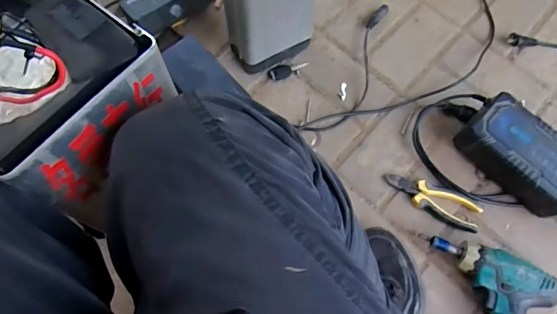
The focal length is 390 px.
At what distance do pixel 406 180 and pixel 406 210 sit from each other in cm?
4.9

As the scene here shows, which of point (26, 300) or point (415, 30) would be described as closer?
point (26, 300)

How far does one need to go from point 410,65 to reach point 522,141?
23.7 centimetres

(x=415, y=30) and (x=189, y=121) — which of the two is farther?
(x=415, y=30)

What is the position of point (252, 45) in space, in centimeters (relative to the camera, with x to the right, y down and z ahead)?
(-4.1, -18.0, 63.9)

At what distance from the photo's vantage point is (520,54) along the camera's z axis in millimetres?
745

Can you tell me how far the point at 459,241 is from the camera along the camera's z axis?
0.62 metres

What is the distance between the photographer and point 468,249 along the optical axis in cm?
58.1

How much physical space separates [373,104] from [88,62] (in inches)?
21.00

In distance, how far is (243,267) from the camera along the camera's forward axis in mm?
215

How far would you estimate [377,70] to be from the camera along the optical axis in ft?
2.36

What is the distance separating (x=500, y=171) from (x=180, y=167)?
565mm

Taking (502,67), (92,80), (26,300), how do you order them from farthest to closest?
(502,67)
(92,80)
(26,300)

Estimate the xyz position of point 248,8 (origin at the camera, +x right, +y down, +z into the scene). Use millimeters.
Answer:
(-43, -213, 565)

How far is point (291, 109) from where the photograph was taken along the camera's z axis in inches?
27.38

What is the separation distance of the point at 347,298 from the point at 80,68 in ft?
0.72

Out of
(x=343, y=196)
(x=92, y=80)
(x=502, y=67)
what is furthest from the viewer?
(x=502, y=67)

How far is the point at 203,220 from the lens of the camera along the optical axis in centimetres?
22.0

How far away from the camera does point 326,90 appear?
2.334ft

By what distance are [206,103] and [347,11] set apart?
60.8 cm

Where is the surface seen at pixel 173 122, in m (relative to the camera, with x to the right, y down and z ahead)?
(-0.064, -0.021, 0.240)

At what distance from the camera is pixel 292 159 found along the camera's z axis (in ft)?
0.87

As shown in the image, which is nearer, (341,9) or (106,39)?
(106,39)
